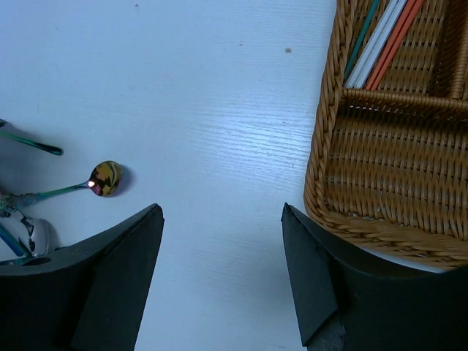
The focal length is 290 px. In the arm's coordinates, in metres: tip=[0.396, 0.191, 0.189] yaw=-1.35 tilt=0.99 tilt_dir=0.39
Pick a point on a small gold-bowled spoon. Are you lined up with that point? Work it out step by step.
Small gold-bowled spoon: pixel (104, 178)
Spot straight below the gripper: (267, 208)
Offset right in the picture ≈ -0.187 m
Offset up in the picture ≈ 0.032 m
Picture right, in the arm's axes = (cos(yaw), sin(yaw)) = (cos(-1.35), sin(-1.35)) = (0.219, -0.976)
Picture up, in the arm's axes = (-sin(yaw), cos(yaw)) = (0.976, 0.219)
Move = offset right · picture right + offset up · picture up = -0.187 · (0.219, -0.976) + 0.032 · (0.976, 0.219) = (-0.010, 0.190) m
Target = tip + move = (0.396, 0.191) + (-0.010, 0.190) = (0.386, 0.381) m
Length of the move = √((-0.010)² + 0.190²) = 0.190 m
Lined up (within 0.02 m)? 0.190 ≥ 0.02, so no
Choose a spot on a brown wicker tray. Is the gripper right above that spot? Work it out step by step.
Brown wicker tray: pixel (326, 145)
Spot straight below the gripper: (267, 208)
Offset right in the picture ≈ 0.060 m
Offset up in the picture ≈ 0.056 m
Picture right, in the arm's axes = (cos(yaw), sin(yaw)) = (cos(-1.35), sin(-1.35)) = (0.219, -0.976)
Picture up, in the arm's axes = (-sin(yaw), cos(yaw)) = (0.976, 0.219)
Move = offset right · picture right + offset up · picture up = 0.060 · (0.219, -0.976) + 0.056 · (0.976, 0.219) = (0.068, -0.046) m
Target = tip + move = (0.396, 0.191) + (0.068, -0.046) = (0.464, 0.145) m
Length of the move = √(0.068² + (-0.046)²) = 0.082 m
Lined up (within 0.02 m)? 0.082 ≥ 0.02, so no
